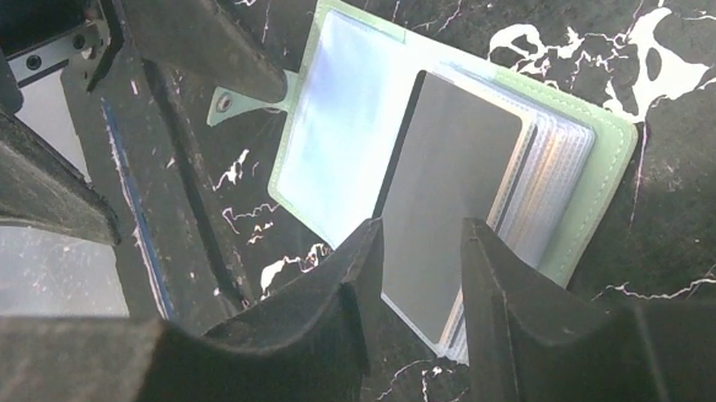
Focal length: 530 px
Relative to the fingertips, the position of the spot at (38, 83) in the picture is higher.
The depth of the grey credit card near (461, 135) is 18 centimeters.
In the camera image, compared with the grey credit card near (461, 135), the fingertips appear lower.
